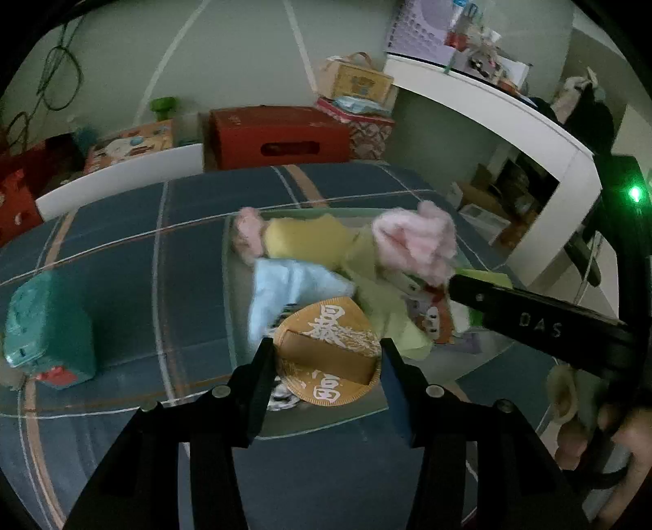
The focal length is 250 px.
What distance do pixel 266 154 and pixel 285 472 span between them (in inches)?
22.06

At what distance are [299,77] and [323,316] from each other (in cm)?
80.7

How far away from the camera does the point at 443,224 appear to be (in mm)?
204

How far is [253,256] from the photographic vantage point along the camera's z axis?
0.807ft

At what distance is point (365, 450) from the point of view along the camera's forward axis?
0.547 ft

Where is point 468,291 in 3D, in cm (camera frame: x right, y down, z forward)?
(9.2, 0.7, 14.3)

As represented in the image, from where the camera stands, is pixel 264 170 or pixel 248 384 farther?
pixel 264 170

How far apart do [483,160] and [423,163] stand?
0.628 meters

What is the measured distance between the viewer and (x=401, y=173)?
19.87 inches

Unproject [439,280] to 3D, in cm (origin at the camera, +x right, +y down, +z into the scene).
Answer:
(12.7, 0.0, 25.8)

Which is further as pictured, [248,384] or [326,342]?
[326,342]

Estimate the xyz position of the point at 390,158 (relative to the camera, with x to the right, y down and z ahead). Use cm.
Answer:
(28.9, -54.0, 98.8)

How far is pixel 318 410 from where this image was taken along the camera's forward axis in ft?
0.591

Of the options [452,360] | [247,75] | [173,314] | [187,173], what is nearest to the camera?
[173,314]

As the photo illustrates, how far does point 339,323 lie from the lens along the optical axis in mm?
110

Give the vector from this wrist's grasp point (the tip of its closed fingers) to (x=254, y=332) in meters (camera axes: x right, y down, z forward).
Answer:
(-0.054, 0.005, 0.055)

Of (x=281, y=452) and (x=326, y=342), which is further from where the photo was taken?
(x=281, y=452)

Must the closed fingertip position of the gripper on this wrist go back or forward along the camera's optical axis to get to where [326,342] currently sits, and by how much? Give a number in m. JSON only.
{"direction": "back", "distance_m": 0.025}

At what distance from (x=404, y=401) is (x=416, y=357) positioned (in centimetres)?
15.0

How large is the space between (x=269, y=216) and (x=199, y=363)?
0.179 m

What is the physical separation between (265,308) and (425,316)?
14.6cm

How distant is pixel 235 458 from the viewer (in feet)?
0.474

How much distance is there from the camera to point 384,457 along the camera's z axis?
164 millimetres

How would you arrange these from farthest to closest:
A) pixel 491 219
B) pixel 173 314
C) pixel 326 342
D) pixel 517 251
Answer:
pixel 491 219 → pixel 517 251 → pixel 173 314 → pixel 326 342

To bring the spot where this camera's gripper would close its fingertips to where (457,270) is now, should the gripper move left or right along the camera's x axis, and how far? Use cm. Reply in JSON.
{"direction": "right", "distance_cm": 9.6}

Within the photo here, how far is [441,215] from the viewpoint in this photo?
8.14 inches

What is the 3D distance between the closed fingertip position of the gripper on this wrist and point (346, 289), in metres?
0.063
